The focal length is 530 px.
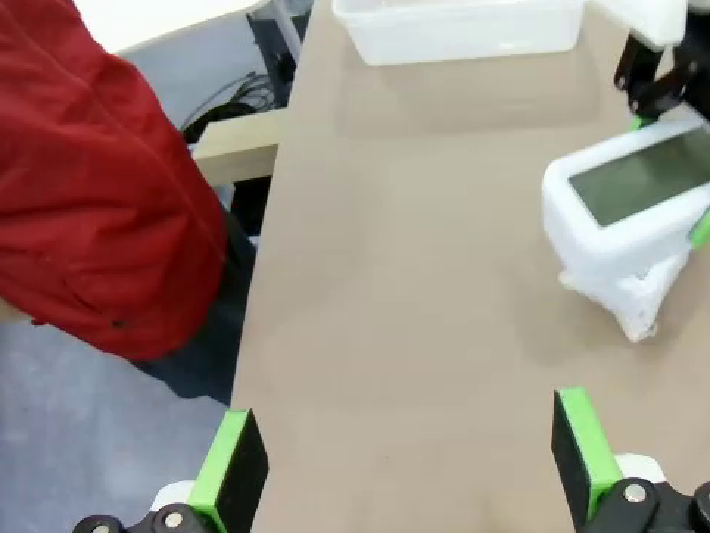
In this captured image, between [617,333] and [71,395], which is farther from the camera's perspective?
[71,395]

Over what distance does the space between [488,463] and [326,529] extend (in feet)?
0.506

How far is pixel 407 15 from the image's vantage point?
0.594 m

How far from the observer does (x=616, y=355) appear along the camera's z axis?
43.9cm

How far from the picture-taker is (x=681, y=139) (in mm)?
278

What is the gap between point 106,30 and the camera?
3.433 ft

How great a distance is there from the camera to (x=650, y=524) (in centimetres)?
8.3

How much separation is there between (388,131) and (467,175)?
123 millimetres

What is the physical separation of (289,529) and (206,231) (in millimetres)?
443

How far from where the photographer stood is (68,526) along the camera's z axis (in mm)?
1501

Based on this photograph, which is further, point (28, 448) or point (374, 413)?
point (28, 448)

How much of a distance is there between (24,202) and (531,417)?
54.8 cm

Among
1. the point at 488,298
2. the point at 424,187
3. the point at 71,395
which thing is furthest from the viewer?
the point at 71,395

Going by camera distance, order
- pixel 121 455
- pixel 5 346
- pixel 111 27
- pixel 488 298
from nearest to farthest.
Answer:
pixel 488 298
pixel 111 27
pixel 121 455
pixel 5 346

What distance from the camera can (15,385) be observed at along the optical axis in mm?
1830

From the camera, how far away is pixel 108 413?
166.3cm

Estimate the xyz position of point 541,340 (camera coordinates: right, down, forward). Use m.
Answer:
(0.170, 0.069, 0.466)

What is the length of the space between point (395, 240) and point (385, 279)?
45 mm

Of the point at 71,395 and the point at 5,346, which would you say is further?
the point at 5,346

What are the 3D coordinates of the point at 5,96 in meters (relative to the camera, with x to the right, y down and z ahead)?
(-0.349, -0.165, 0.432)

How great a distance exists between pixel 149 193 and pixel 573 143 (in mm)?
503

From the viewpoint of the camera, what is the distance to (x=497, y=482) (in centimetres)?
41.7

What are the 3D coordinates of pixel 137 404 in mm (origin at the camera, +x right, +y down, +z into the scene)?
(-729, 454, 1647)
